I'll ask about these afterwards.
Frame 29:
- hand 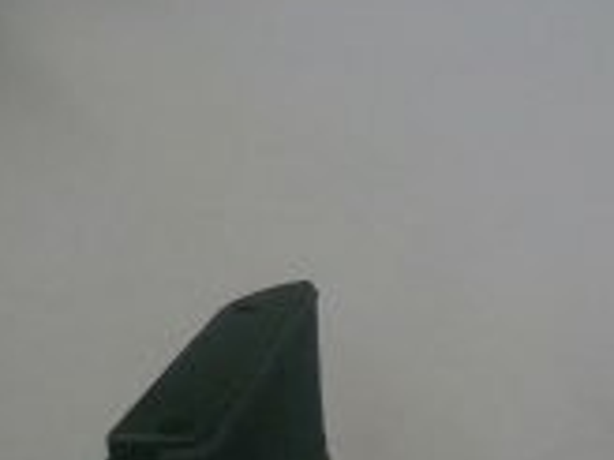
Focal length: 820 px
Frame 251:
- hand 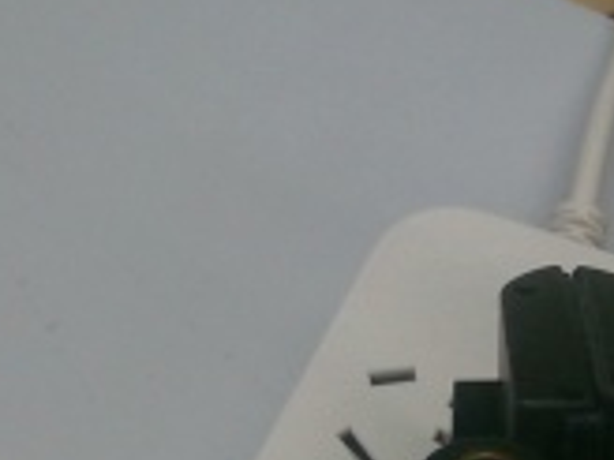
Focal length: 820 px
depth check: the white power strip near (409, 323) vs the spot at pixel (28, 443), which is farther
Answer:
the spot at pixel (28, 443)
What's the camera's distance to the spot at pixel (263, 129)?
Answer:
214 mm
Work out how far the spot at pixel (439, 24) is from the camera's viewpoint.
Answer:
233 mm
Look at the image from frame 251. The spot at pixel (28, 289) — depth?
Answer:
190 mm
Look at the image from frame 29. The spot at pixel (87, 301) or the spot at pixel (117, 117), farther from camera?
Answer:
the spot at pixel (117, 117)
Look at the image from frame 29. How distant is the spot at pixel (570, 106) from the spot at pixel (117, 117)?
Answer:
157 mm
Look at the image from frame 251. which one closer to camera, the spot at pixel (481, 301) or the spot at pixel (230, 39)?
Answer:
the spot at pixel (481, 301)
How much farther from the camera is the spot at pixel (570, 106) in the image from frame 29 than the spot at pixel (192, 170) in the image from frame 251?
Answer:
83 mm
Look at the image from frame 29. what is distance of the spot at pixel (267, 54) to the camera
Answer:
321 mm
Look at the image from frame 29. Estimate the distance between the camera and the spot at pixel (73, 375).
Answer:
211 mm
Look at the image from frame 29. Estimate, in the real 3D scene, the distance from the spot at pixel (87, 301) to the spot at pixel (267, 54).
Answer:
132 mm
